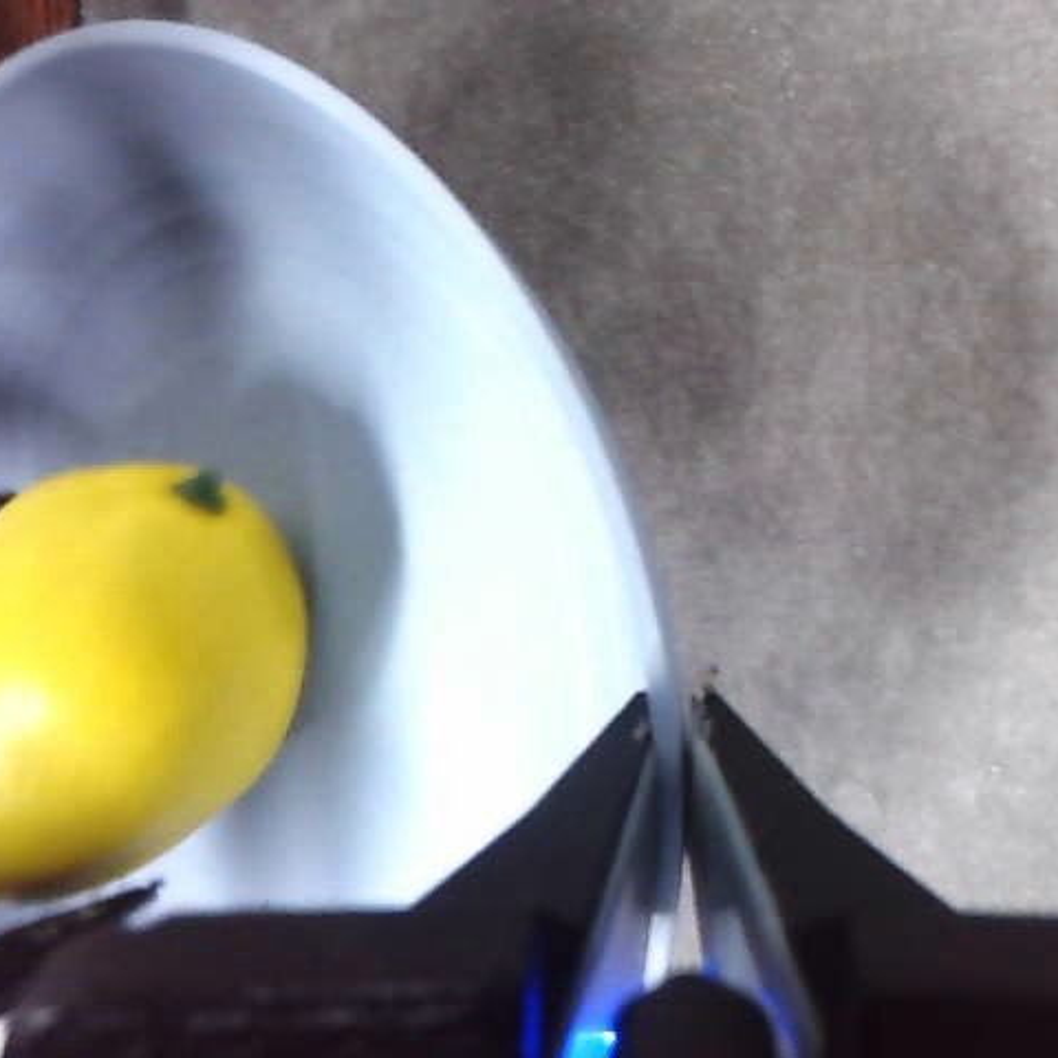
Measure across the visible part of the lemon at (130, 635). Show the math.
True size ≈ 6.8 cm
Edge pixels: (130, 466), (130, 873)
Size in the image = 873 - 466 = 407 px
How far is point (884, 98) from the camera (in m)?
0.19
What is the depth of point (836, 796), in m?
0.21
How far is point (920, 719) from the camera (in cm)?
20.2
